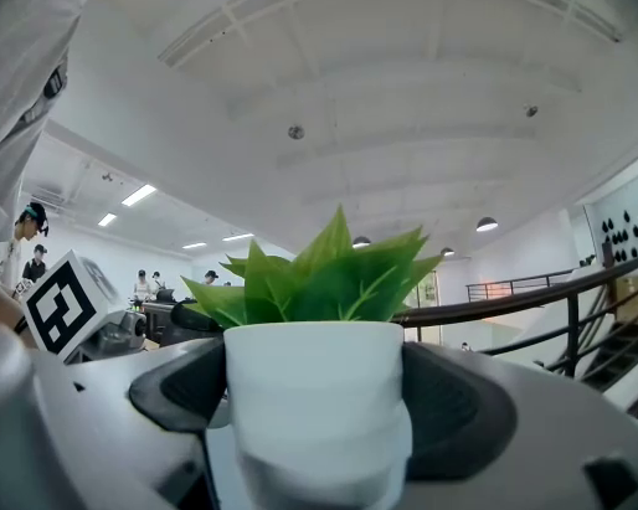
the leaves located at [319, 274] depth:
0.3 feet.
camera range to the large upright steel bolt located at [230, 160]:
Not in the image.
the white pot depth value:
0.2 feet.
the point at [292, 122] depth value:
8.2 feet.
